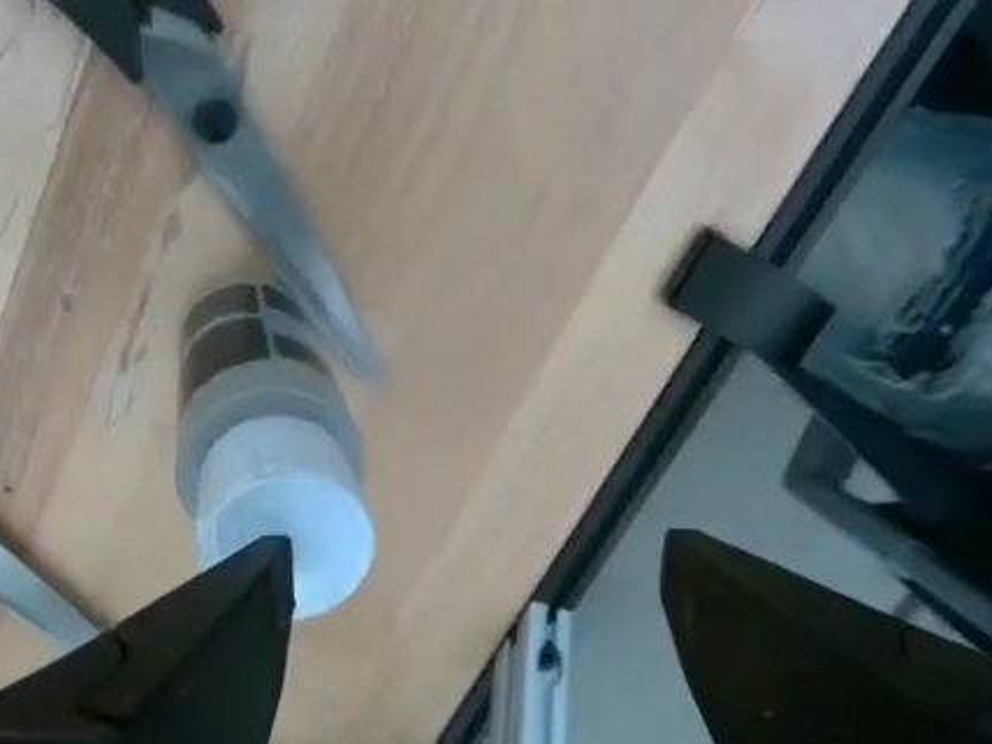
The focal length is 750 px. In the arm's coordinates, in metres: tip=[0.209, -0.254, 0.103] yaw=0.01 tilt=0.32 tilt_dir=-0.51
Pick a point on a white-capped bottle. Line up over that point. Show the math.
White-capped bottle: pixel (272, 441)
Where the gripper would land: (332, 312)
Gap right in the picture: about -0.025 m
Gap up in the picture: about 0.011 m (measured in the arm's xy plane; from this camera angle, the point appears below the landing spot)
Picture right, in the arm's axes = (cos(yaw), sin(yaw)) = (cos(0.01), sin(0.01)) = (1.000, 0.010)
Picture up, in the arm's axes = (-sin(yaw), cos(yaw)) = (-0.010, 1.000)
Move = gap right * picture right + gap up * picture up = -0.025 * (1.000, 0.010) + 0.011 * (-0.010, 1.000) = (-0.025, 0.011) m
Target = tip + move = (0.209, -0.254) + (-0.025, 0.011) = (0.184, -0.243) m
Length of the move = sqrt((-0.025)^2 + 0.011^2) = 0.027 m
Lined up before the move (within 0.02 m)? 0.027 >= 0.02, so no
